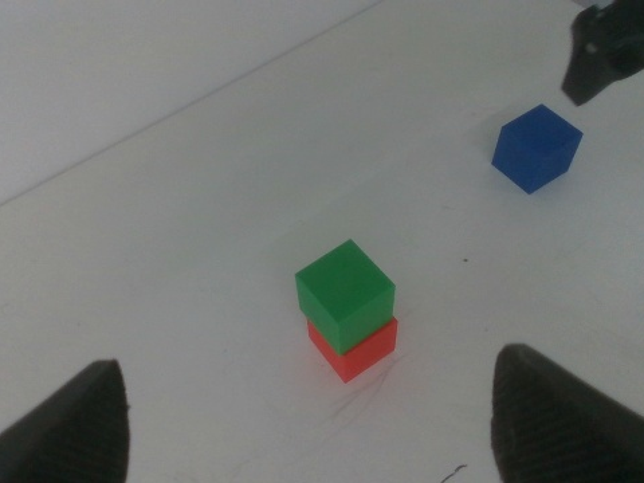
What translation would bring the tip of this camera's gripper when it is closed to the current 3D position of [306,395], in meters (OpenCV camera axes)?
(-0.012, 0.094, 0.366)

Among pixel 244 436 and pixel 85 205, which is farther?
pixel 85 205

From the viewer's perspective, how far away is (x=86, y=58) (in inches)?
22.81

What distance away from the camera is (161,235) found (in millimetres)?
595

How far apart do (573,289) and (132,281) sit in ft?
1.287

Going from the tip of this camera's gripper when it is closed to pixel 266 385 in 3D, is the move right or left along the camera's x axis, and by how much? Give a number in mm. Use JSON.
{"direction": "left", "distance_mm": 45}

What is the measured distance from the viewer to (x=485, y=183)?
1.943ft

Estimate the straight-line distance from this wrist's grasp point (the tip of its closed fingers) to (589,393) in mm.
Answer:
48

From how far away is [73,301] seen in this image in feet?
1.832

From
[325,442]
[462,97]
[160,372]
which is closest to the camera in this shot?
[325,442]

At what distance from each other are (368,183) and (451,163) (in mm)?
85

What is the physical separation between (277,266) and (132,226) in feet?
0.527

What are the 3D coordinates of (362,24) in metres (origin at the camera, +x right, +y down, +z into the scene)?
(0.050, -0.268, 0.755)

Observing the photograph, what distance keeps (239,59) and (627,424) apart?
2.192 feet

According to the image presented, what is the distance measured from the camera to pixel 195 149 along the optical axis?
26.02 inches

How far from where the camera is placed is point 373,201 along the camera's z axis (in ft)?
1.945

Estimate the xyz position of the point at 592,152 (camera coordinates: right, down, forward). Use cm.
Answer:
(26.2, -8.7, 60.2)

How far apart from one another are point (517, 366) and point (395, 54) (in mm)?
659

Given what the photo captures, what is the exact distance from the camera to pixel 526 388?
0.102m

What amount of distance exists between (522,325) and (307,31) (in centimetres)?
43.4

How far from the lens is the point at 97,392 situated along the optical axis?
101 millimetres

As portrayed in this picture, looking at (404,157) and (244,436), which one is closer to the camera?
(244,436)

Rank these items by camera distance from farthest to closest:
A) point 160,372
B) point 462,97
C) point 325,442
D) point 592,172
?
point 462,97, point 592,172, point 160,372, point 325,442

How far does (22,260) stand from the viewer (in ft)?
1.940

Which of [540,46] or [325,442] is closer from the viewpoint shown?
[325,442]

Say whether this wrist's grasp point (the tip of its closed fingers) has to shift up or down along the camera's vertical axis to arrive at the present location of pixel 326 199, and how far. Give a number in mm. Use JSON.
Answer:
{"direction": "up", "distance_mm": 71}

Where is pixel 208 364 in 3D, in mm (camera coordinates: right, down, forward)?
(-96, 104, 509)
